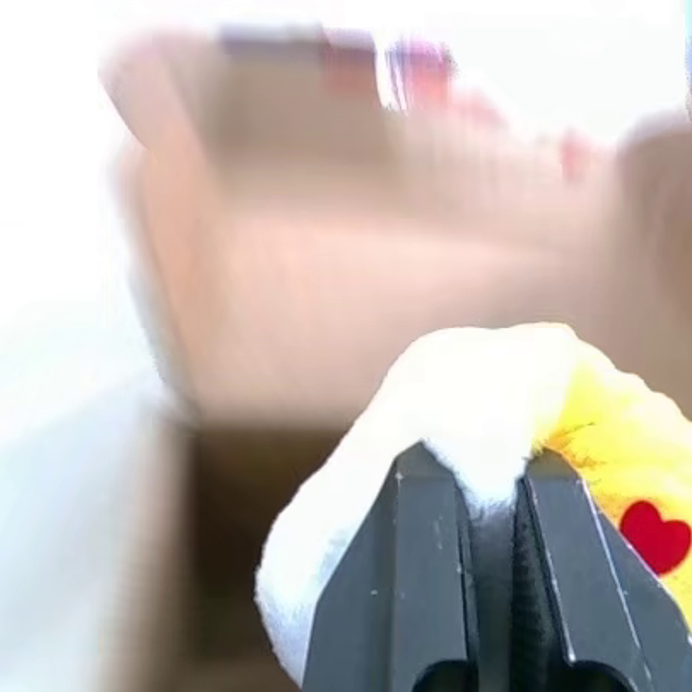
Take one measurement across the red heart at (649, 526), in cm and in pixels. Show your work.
True size ~ 1.2 cm
Edges: (629, 506), (682, 559)
Apparent size = sqrt((682 - 629)**2 + (559 - 506)**2) = 75 px
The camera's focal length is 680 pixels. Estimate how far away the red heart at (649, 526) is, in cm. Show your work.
Distance = focal length * true size / apparent size = 680 * 1.2 / 75 = 10.9 cm
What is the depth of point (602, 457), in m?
0.105
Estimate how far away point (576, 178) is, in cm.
33.6
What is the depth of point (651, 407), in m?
0.111
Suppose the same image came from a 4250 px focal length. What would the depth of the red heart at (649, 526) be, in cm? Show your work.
Distance = focal length * true size / apparent size = 4250 * 1.2 / 75 = 68.0 cm
